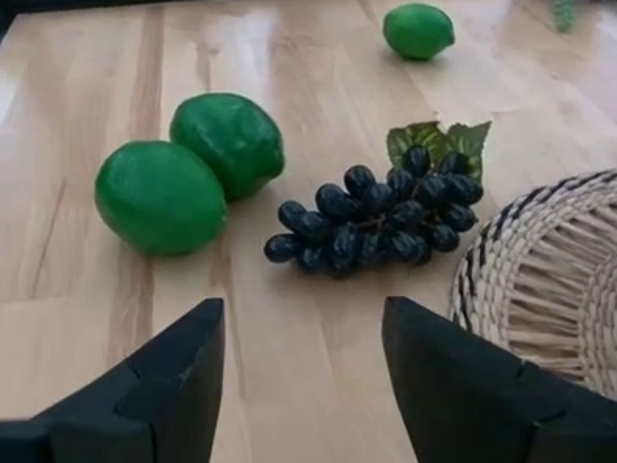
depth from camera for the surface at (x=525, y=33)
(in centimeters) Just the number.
56.0
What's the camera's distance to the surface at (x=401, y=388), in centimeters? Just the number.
9.8
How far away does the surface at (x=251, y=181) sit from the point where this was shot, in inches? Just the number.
12.9
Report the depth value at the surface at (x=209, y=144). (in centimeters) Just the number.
31.7
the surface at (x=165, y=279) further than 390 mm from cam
nope
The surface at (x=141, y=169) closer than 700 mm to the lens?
yep
